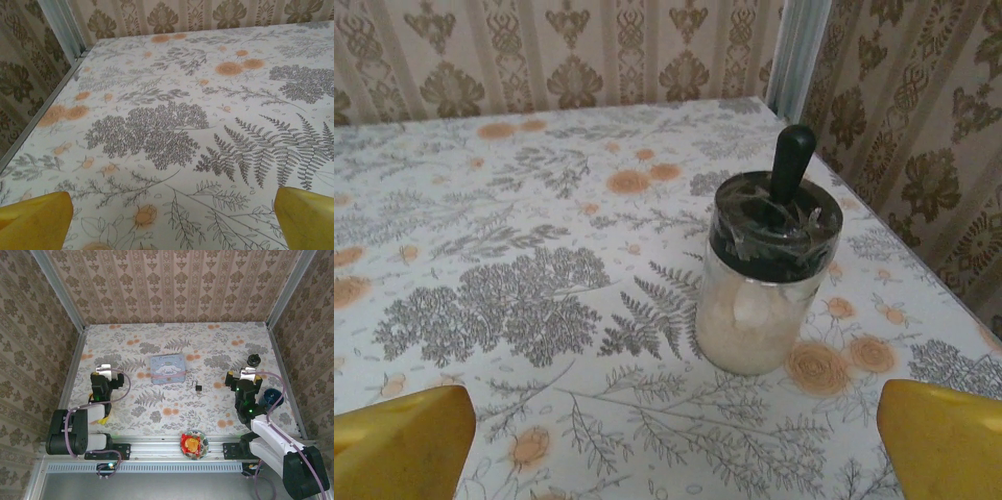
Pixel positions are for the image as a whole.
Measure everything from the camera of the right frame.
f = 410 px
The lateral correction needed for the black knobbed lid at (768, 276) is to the right.
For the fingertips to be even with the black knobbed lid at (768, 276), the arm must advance 0.098 meters.
